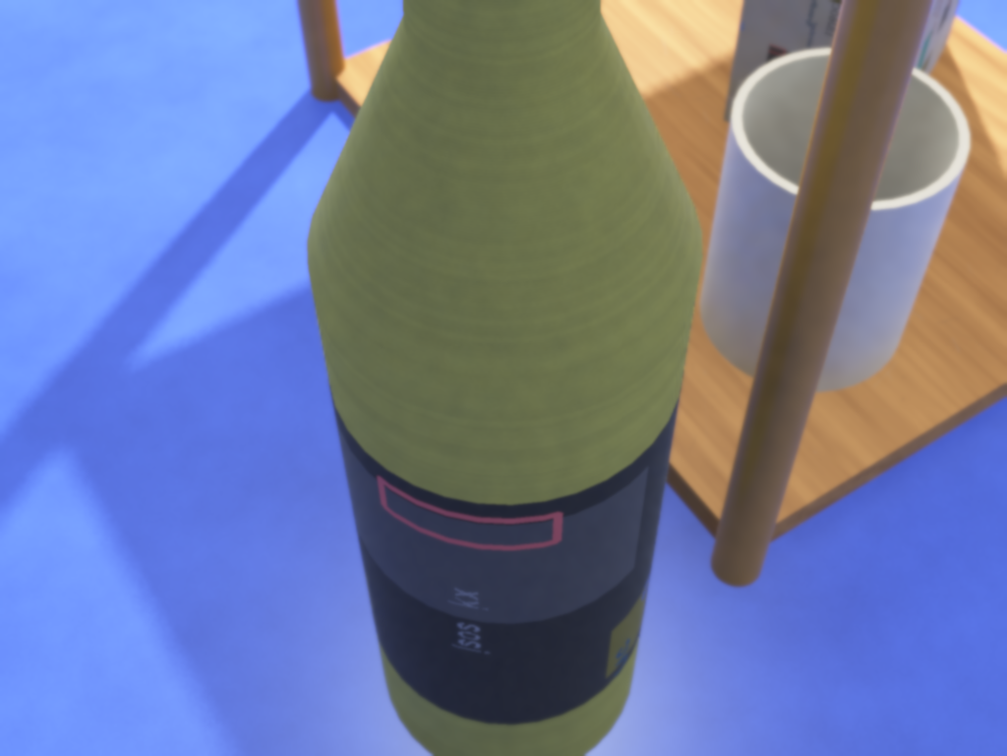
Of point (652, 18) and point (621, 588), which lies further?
point (652, 18)

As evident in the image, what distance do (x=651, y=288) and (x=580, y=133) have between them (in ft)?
0.114

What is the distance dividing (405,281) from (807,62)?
23.8 centimetres

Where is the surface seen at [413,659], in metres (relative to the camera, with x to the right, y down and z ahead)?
(-0.023, 0.071, 0.337)

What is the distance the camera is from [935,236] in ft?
1.338

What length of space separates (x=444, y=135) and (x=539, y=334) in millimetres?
38

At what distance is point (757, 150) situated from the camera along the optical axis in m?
0.441

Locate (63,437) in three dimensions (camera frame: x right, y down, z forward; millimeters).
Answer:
(-150, 20, 454)

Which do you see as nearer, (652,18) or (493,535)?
(493,535)

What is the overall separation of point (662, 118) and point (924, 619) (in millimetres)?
224

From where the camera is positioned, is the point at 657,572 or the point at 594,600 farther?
the point at 657,572

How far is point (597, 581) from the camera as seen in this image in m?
0.298

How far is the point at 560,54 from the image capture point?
20.4 centimetres

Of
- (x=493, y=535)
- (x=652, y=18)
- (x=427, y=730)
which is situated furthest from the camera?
(x=652, y=18)

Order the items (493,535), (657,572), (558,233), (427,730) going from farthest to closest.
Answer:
(657,572), (427,730), (493,535), (558,233)

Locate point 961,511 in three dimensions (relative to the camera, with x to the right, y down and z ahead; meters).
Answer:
(0.149, 0.043, 0.433)

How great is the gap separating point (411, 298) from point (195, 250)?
29.8cm

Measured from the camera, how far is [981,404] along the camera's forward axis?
0.451 meters

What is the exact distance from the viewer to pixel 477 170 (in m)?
0.212

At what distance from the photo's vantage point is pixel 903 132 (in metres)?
0.428

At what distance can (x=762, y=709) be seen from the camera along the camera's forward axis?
0.393m

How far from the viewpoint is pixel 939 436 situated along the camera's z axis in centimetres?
44.9

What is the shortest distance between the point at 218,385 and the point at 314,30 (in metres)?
0.154
